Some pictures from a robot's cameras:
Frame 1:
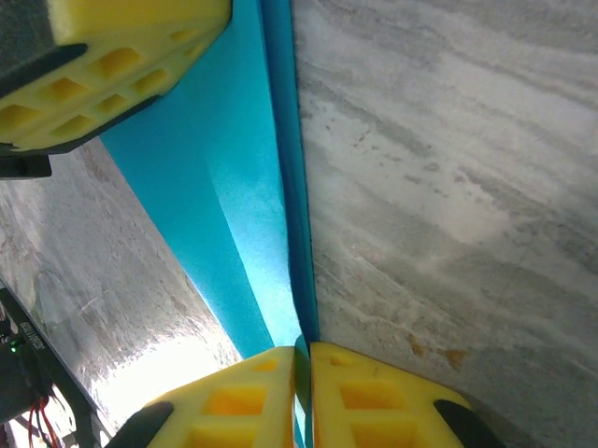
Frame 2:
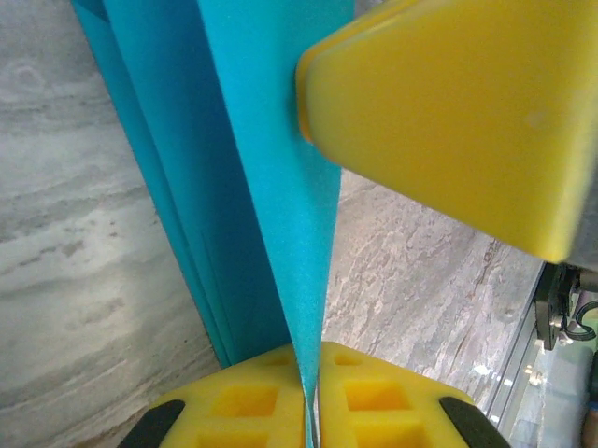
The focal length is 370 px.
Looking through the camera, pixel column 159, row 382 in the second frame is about 71 millimeters away.
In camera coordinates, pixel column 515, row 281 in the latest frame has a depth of 251 millimeters.
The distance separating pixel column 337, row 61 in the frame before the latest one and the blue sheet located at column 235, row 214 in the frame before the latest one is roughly 48 millimeters.
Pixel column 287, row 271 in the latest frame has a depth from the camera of 64 millimeters.
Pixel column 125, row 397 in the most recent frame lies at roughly 67 millimeters from the camera.
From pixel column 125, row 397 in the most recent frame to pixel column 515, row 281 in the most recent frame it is 256 millimeters.
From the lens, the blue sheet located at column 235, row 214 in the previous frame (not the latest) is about 100 millimeters away.
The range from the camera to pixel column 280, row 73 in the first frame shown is 80 millimeters.
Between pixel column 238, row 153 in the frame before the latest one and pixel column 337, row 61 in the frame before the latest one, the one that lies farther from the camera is pixel column 238, row 153 in the frame before the latest one.
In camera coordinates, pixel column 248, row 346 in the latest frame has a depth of 80 millimeters.
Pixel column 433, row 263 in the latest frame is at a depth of 156 millimeters.
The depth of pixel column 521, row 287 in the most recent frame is 264 millimeters.
